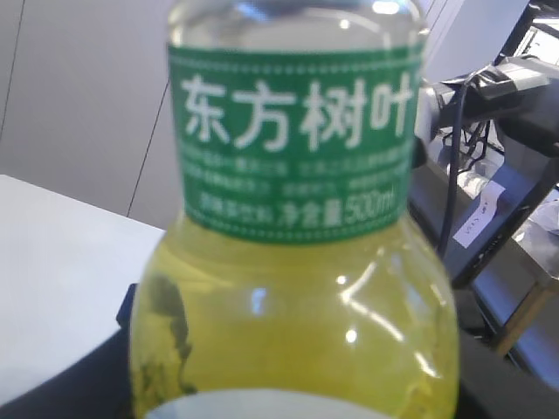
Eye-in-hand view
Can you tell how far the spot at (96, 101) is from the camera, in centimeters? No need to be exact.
Looking through the camera, the spot at (96, 101) is about 91 cm away.
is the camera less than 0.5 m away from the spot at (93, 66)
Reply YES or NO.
NO
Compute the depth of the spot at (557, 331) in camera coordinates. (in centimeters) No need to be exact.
In camera coordinates, the spot at (557, 331) has a depth of 92 cm.
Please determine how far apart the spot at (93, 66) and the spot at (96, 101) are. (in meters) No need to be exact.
The spot at (93, 66) and the spot at (96, 101) sit about 0.07 m from each other.
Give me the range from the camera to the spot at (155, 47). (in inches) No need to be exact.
The camera sees the spot at (155, 47) at a depth of 34 in.
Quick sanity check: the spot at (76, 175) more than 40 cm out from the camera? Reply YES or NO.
YES
